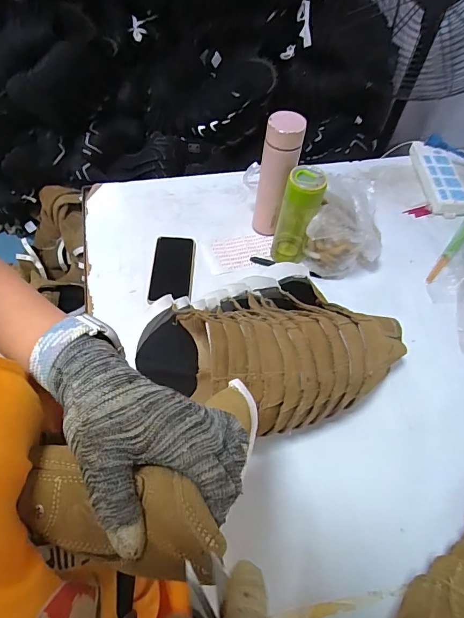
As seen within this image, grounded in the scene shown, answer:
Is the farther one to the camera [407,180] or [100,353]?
[407,180]

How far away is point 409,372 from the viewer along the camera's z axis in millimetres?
673

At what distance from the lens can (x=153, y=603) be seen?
12.17 inches

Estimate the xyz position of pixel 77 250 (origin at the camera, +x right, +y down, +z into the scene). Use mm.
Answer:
(-574, -215, 1417)

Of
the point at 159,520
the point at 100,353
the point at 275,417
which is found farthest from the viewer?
the point at 275,417

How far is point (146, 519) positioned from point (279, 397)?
0.294 metres

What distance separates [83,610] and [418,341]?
67.0 cm

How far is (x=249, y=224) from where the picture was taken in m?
0.845

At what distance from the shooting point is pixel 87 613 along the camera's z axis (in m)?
0.224

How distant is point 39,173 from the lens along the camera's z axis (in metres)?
1.605

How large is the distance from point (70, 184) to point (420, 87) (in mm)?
1272

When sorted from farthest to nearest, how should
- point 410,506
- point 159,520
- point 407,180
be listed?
1. point 407,180
2. point 410,506
3. point 159,520

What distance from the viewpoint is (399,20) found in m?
1.147

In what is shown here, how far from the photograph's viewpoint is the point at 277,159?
0.697 metres

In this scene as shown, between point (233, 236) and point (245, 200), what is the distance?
121mm

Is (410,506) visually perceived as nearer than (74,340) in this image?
No

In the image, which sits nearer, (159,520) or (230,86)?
(159,520)

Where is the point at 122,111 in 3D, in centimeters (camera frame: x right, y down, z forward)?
(-44.6, -79.3, 157.8)

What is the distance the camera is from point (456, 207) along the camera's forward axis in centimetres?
91.7

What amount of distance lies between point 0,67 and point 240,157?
3.028 feet

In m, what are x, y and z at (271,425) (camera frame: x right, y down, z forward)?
(0.051, 0.155, 0.509)

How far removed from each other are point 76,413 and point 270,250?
64.4 centimetres

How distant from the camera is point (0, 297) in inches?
11.57
